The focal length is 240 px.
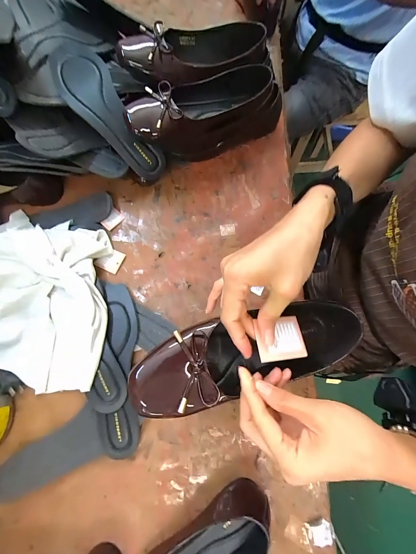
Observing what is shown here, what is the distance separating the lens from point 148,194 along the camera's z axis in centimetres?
46.3

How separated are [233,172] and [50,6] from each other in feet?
1.47

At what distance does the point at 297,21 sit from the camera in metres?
0.60

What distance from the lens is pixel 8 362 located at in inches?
14.96

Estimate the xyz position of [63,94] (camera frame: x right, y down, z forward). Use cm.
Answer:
(-22.4, -28.3, 36.9)

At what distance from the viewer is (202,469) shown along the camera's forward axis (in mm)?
344

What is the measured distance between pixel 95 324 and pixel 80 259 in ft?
0.40

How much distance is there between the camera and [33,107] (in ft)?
1.32

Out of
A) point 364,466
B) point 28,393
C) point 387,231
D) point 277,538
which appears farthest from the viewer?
point 28,393

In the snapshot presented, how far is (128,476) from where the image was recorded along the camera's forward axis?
0.34 m

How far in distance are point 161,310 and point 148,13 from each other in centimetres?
81.1

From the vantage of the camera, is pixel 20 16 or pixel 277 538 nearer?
pixel 277 538

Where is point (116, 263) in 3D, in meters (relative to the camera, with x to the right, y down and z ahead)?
(-0.164, -0.025, 0.429)

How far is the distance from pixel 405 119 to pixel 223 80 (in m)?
0.30

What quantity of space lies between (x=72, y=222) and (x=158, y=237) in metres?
0.16

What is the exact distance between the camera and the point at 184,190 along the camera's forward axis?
0.46 m

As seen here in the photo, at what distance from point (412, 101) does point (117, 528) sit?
0.62 meters

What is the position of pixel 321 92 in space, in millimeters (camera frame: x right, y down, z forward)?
(299, -486, 629)

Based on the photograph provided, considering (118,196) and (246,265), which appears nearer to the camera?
(246,265)

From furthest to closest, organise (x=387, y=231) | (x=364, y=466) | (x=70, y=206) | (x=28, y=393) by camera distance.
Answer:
(x=70, y=206), (x=28, y=393), (x=387, y=231), (x=364, y=466)

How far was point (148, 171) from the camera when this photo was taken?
1.341 ft

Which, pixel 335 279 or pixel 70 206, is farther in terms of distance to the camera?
pixel 70 206

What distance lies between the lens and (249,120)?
42.8 cm
